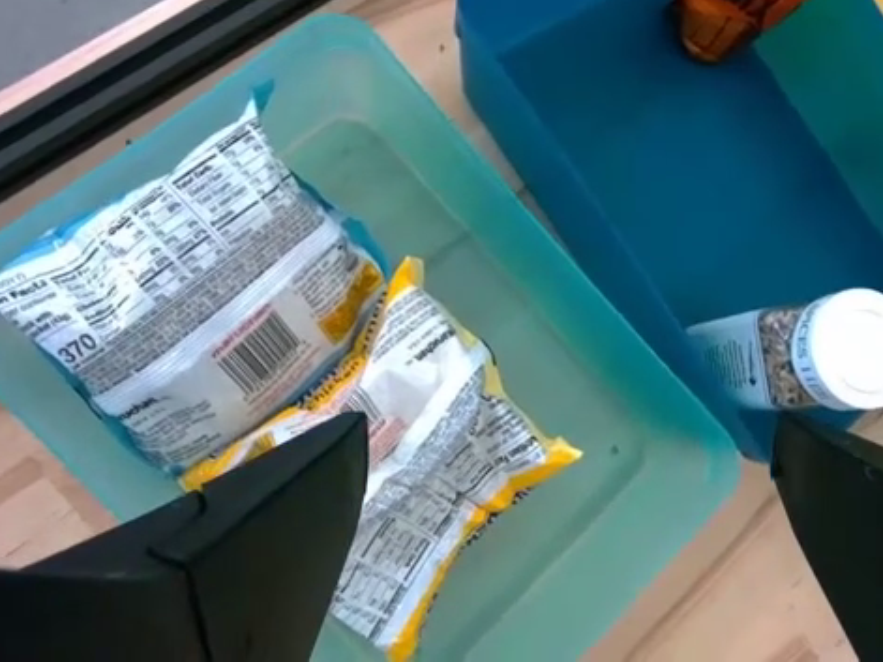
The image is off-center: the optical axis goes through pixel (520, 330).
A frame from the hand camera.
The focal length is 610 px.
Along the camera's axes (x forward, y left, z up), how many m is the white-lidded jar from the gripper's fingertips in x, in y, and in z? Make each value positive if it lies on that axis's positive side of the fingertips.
(0.107, -0.098, 0.011)
